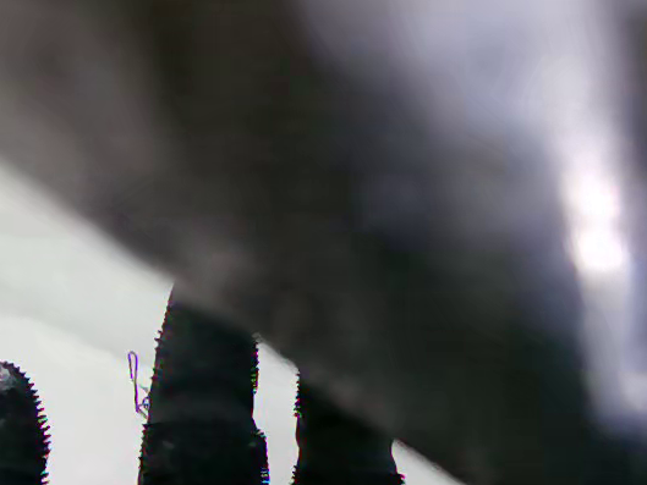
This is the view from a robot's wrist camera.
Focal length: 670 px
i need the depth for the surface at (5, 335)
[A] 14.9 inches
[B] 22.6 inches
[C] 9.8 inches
[A] 14.9 inches
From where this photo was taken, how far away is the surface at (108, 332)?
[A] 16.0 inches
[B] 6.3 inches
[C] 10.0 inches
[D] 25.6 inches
[A] 16.0 inches
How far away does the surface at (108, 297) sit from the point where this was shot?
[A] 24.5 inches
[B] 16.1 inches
[B] 16.1 inches
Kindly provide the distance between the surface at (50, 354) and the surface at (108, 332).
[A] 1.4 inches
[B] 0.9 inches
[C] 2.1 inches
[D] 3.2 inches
[A] 1.4 inches
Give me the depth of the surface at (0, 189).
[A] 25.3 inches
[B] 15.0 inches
[B] 15.0 inches
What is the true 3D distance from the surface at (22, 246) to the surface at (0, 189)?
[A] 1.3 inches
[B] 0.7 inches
[A] 1.3 inches
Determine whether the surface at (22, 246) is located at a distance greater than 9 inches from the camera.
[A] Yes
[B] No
[A] Yes
